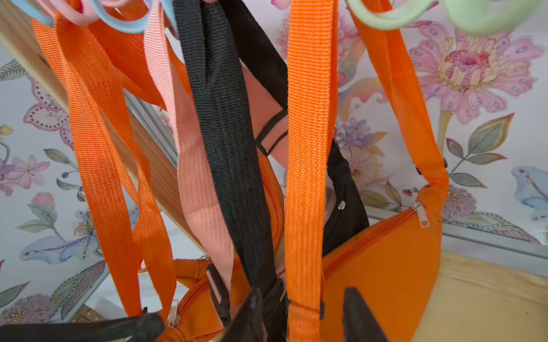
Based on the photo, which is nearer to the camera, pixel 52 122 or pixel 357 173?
pixel 357 173

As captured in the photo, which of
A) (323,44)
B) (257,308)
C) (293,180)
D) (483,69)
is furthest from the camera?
(483,69)

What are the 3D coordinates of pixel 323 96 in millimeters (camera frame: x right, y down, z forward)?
(24, -33, 121)

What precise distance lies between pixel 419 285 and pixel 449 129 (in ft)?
0.736

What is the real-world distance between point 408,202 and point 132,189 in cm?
48.7

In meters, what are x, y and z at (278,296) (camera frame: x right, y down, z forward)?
(0.005, 0.097, 0.225)

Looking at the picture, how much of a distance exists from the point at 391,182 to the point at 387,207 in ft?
0.241

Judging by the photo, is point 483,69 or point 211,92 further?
point 483,69

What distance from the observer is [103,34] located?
193 mm

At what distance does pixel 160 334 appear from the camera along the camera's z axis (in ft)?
0.594

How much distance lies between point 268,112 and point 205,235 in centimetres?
11.5

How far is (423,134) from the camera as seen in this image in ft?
0.711

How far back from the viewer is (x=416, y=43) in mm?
324

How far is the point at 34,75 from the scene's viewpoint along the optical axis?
0.841 ft

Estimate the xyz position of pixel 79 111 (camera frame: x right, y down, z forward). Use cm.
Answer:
(-14.0, -4.1, 20.5)

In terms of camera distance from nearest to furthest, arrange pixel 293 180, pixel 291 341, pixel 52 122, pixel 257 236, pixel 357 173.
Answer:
pixel 293 180
pixel 257 236
pixel 291 341
pixel 357 173
pixel 52 122

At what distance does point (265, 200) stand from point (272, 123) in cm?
7.0

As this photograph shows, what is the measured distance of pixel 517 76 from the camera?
291 millimetres

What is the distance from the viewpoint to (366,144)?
1.559ft

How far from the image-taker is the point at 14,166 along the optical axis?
1.830 feet

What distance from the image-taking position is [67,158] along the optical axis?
0.623 m

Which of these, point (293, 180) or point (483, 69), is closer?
point (293, 180)

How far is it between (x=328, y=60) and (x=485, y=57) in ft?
1.031
